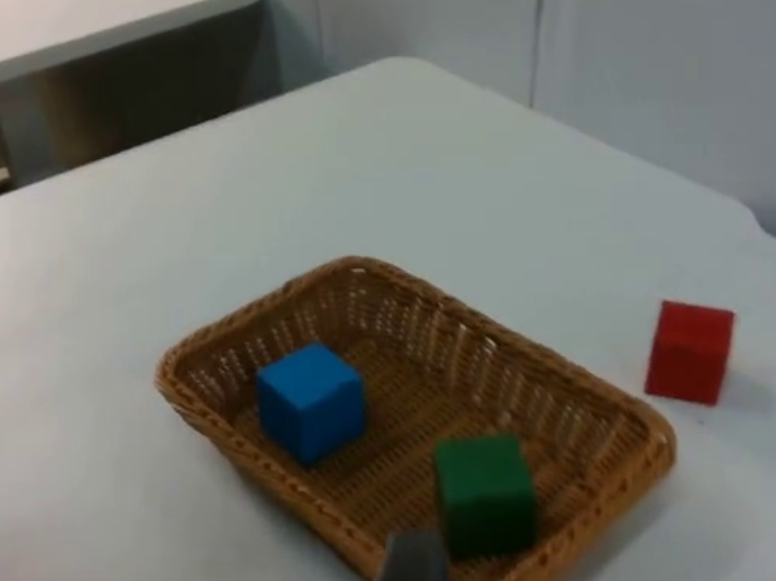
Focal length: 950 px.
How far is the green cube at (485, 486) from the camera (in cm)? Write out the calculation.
Actual size ~ 6.6 cm
Edges: (480, 438), (492, 554)
Size in pixels = sqrt((492 - 480)**2 + (554 - 438)**2) = 117 px
Depth = focal length * actual size / size in pixels = 950 * 6.6 / 117 = 53.6 cm
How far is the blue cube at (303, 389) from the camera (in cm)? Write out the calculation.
Actual size ~ 6.8 cm
Edges: (284, 357), (337, 447)
Size in pixels = sqrt((337 - 284)**2 + (447 - 357)**2) = 104 px
Depth = focal length * actual size / size in pixels = 950 * 6.8 / 104 = 62.1 cm
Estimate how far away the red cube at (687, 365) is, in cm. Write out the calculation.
Actual size ~ 6.4 cm
Edges: (681, 399), (698, 307)
Size in pixels = sqrt((698 - 681)**2 + (399 - 307)**2) = 94 px
Depth = focal length * actual size / size in pixels = 950 * 6.4 / 94 = 64.7 cm
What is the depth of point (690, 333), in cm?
64.0
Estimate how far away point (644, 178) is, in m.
0.90
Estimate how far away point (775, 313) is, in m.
0.73
